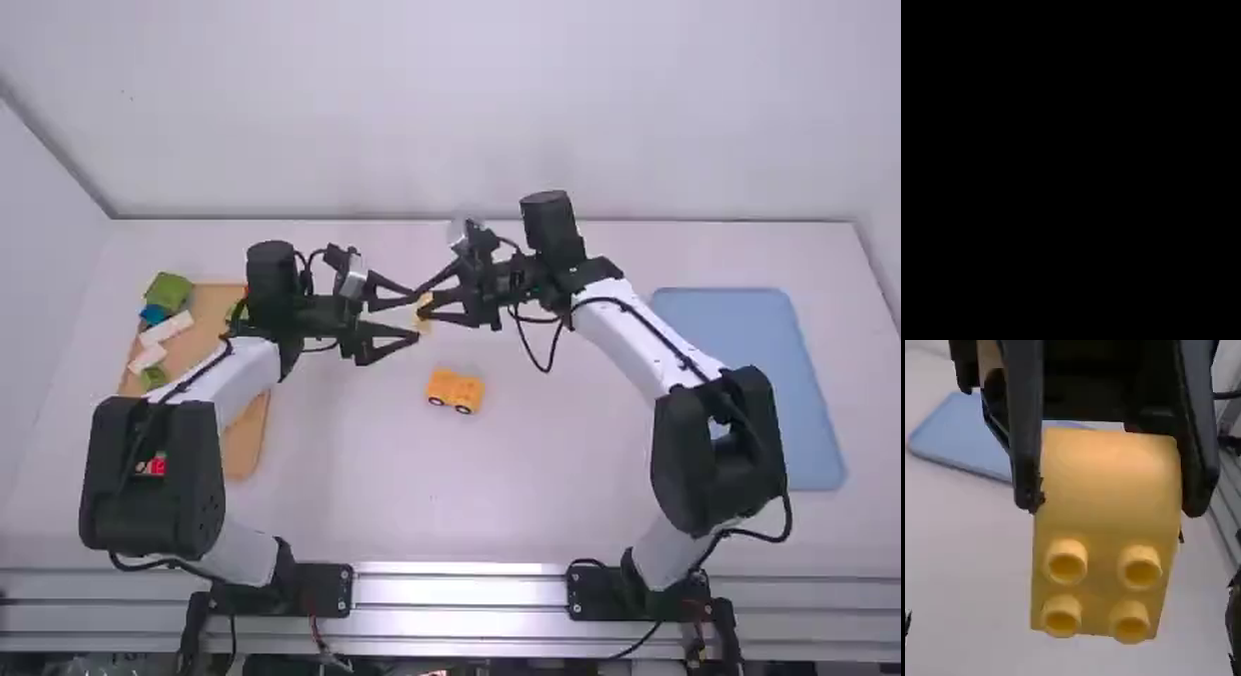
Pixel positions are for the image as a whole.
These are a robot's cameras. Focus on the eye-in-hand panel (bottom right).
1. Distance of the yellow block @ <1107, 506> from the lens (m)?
I'd say 0.083 metres.
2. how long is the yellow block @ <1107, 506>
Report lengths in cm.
I'd guess 4.9 centimetres.
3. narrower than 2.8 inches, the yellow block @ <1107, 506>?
yes
